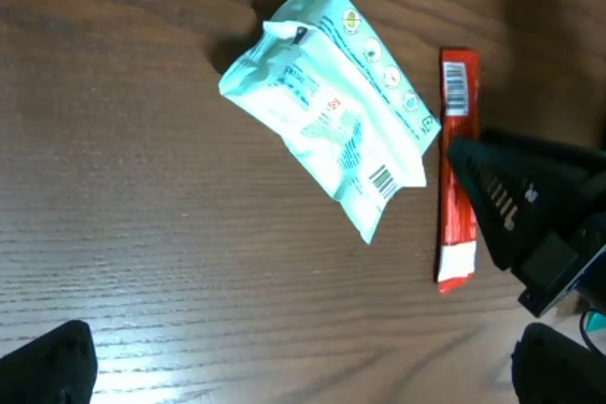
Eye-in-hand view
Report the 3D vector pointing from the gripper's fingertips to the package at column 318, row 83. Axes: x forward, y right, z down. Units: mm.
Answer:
(134, 10, -80)
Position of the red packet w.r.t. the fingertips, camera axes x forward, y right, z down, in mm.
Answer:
(203, 100, -109)
